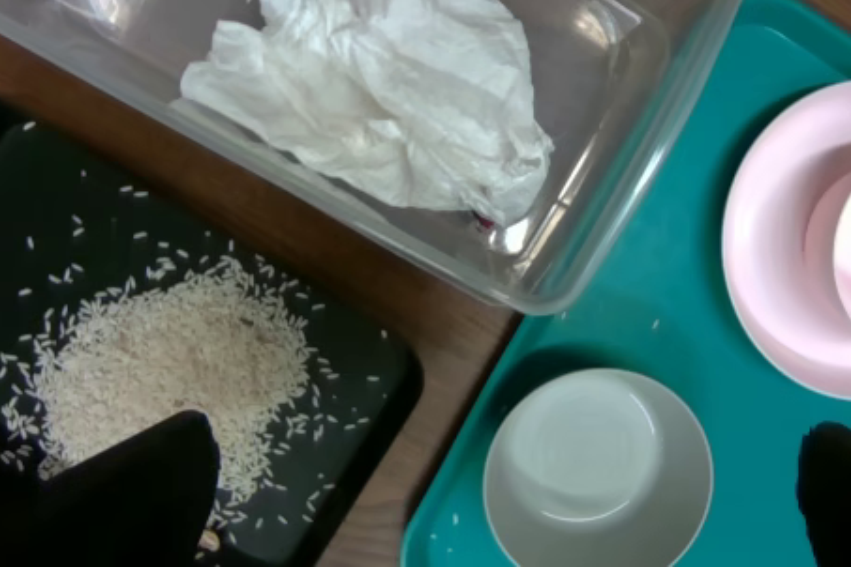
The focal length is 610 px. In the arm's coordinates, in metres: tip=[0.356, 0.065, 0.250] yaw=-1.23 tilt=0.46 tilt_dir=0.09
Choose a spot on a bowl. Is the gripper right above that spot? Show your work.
Bowl: at (598, 470)
Spot straight below the gripper: (454, 282)
Error right in the image: about 0.085 m
Error up in the image: about -0.110 m
Image right, in the arm's axes = (cos(yaw), sin(yaw)) = (cos(-1.23), sin(-1.23)) = (0.334, -0.942)
Image up, in the arm's axes = (-sin(yaw), cos(yaw)) = (0.942, 0.334)
Move = error right * image right + error up * image up = 0.085 * (0.334, -0.942) + (-0.110) * (0.942, 0.334) = (-0.075, -0.117) m
Target = tip + move = (0.356, 0.065) + (-0.075, -0.117) = (0.281, -0.052) m
Distance to move = sqrt((-0.075)^2 + (-0.117)^2) = 0.139 m
Lined up (within 0.02 m)? 0.139 >= 0.02, so no
